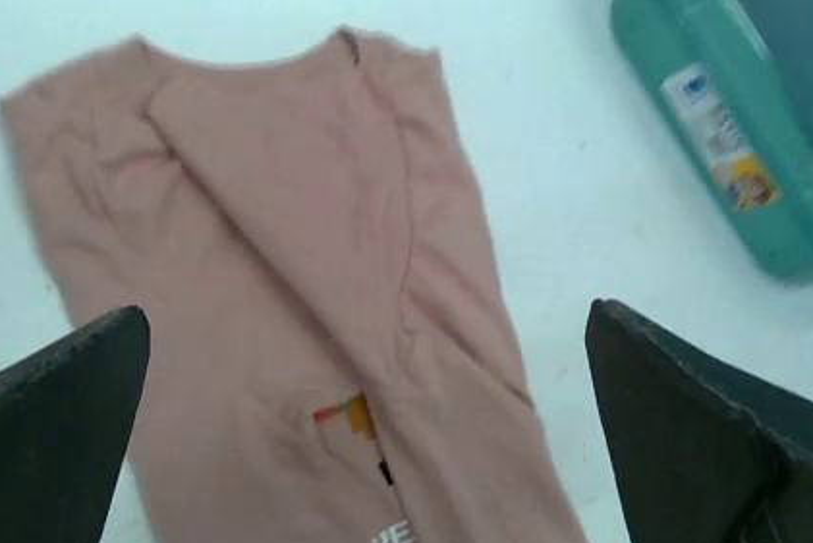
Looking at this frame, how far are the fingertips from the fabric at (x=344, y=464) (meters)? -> 0.306 m
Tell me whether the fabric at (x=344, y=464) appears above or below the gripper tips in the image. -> below
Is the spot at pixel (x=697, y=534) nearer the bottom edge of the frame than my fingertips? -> yes
